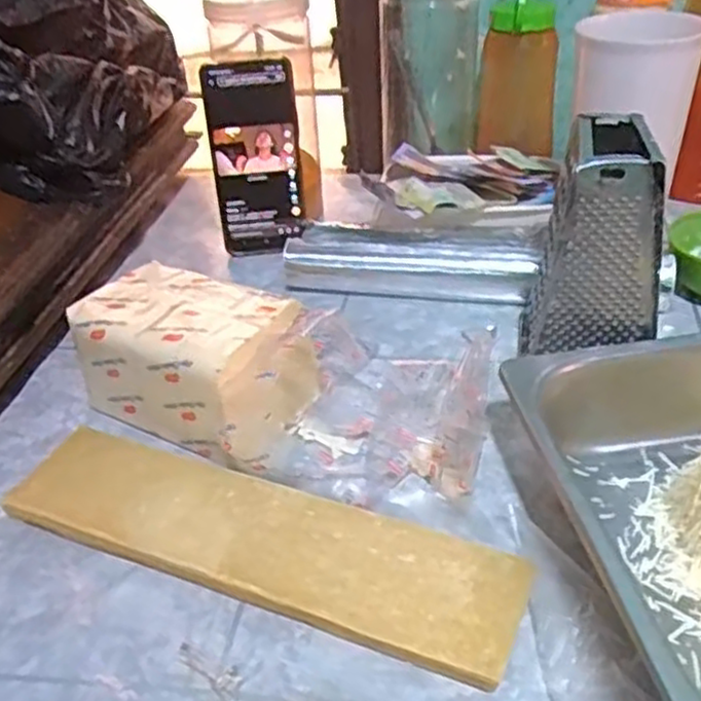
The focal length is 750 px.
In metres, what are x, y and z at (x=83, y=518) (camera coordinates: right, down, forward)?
(-0.151, 0.095, 0.424)

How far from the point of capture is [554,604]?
0.363m

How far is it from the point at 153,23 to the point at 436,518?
1.857ft

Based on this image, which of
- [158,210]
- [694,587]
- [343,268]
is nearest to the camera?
[694,587]

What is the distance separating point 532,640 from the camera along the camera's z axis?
0.358 m

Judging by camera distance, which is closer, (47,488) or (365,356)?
(47,488)

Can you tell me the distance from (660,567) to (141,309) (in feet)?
1.116

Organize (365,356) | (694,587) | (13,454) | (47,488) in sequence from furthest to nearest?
(365,356) > (13,454) > (47,488) > (694,587)

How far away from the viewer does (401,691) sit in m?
0.346

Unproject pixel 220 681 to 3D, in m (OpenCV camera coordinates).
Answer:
(-0.061, 0.156, 0.354)

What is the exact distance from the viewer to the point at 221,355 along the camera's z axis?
1.432ft

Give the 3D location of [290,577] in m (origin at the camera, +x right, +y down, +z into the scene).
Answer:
(-0.030, 0.114, 0.378)

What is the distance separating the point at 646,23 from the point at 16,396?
1.703 ft

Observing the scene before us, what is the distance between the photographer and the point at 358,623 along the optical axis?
1.168ft

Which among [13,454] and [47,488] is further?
[13,454]

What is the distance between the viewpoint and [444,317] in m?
0.591

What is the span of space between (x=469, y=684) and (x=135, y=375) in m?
0.265

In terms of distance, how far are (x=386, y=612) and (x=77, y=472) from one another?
0.681 feet

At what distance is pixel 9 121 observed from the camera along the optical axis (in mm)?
570

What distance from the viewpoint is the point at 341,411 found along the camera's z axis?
1.619ft

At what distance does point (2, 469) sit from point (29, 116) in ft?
0.862

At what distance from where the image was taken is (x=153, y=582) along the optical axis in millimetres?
399

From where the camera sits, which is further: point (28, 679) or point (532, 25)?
point (532, 25)
